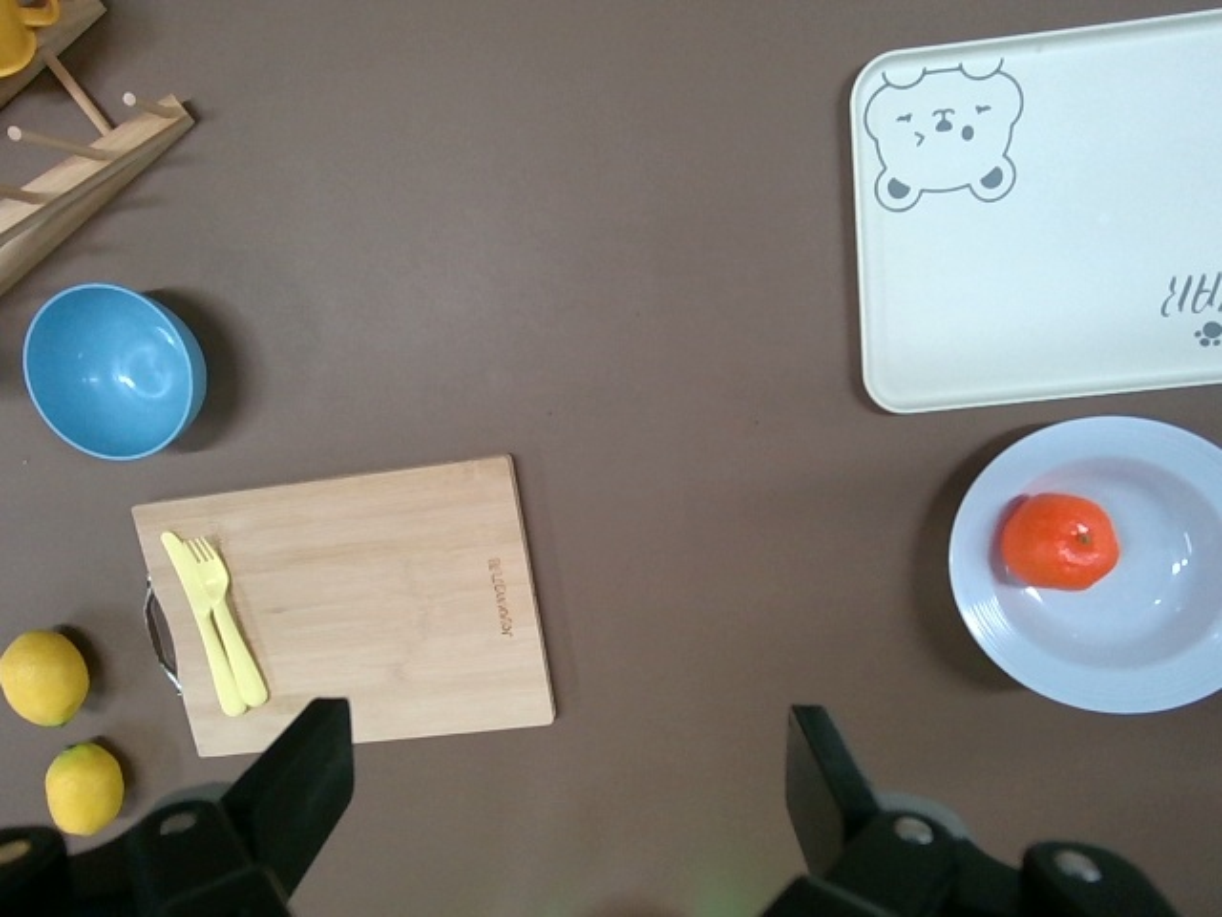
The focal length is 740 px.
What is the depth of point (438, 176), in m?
0.573
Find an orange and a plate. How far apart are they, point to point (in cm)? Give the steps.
Orange: pixel (1060, 541), depth ~ 55.4 cm
Plate: pixel (1146, 660), depth ~ 60.6 cm
Offset in the image plane ~ 14.6 cm
Depth offset = 60.6 - 55.4 = 5.2 cm
Total distance = sqrt(offset in the image plane**2 + depth offset**2) = sqrt(14.6**2 + 5.2**2) = 15.5 cm
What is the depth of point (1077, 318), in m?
0.570
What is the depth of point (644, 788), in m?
0.663
